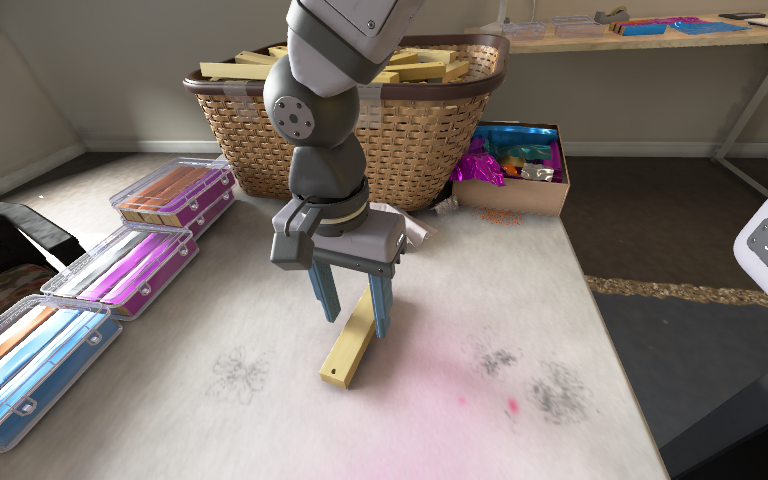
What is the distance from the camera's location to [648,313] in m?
1.24

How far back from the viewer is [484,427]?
0.34 m

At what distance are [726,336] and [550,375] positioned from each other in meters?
1.29

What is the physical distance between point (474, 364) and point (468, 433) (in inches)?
3.18

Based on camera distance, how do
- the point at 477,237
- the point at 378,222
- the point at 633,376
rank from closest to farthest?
the point at 378,222 < the point at 477,237 < the point at 633,376

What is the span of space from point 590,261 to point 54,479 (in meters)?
1.73

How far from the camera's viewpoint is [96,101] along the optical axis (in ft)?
8.56

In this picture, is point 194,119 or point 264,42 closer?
point 264,42

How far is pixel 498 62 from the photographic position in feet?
1.68

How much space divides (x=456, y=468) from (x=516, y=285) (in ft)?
0.88

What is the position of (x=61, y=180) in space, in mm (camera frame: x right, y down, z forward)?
(-2527, -466, 2511)

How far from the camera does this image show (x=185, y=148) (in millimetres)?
2745

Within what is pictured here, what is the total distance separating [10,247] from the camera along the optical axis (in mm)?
1008

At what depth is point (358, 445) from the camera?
1.115ft

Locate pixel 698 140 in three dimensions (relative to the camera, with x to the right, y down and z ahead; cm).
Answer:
(203.5, -64.4, 207.3)

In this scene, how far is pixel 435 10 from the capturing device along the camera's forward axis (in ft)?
6.10

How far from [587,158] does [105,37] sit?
348.7 cm

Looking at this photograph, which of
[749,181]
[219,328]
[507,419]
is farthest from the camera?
[749,181]

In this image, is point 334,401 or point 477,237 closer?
point 334,401

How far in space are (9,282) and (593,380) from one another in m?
1.44

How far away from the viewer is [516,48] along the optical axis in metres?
1.38

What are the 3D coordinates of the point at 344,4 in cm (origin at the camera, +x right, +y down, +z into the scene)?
(-2.1, -12.7, 17.3)

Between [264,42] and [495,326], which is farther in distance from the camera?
[264,42]
